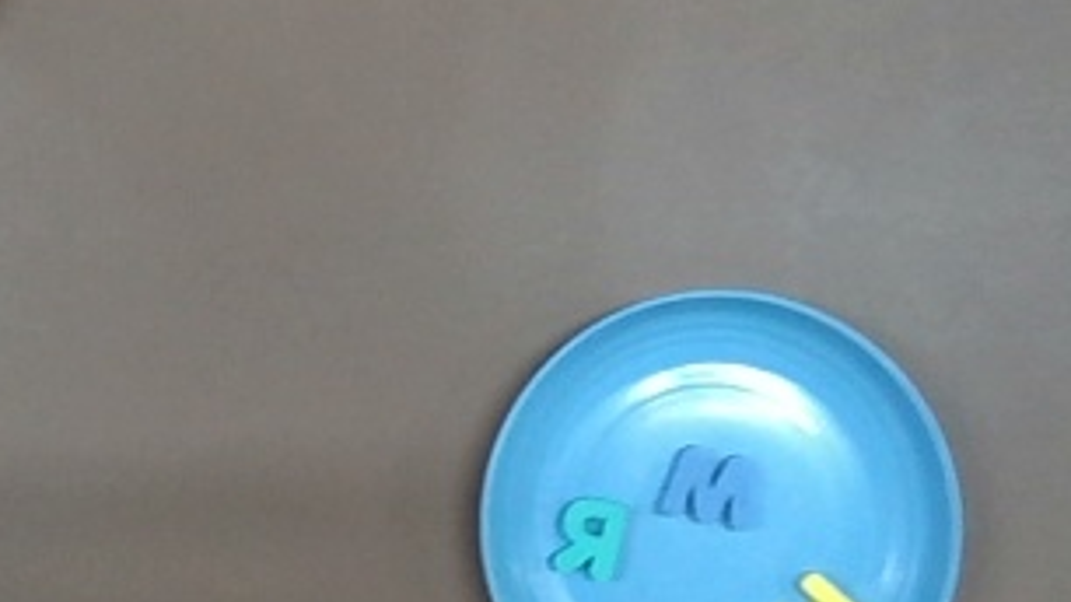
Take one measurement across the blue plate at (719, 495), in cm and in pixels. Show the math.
Physical size ≈ 19.7 cm
Edges: (484, 528), (960, 528)
Size in pixels = 960 - 484 = 476 px
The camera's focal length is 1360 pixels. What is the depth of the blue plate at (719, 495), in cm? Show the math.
Depth = focal length · physical size / size in pixels = 1360 · 19.7 / 476 = 56.3 cm
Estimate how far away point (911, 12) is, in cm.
58.6
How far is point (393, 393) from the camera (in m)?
0.599
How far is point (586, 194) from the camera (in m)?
0.595
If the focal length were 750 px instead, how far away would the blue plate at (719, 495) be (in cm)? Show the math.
Depth = focal length · physical size / size in pixels = 750 · 19.7 / 476 = 31.0 cm
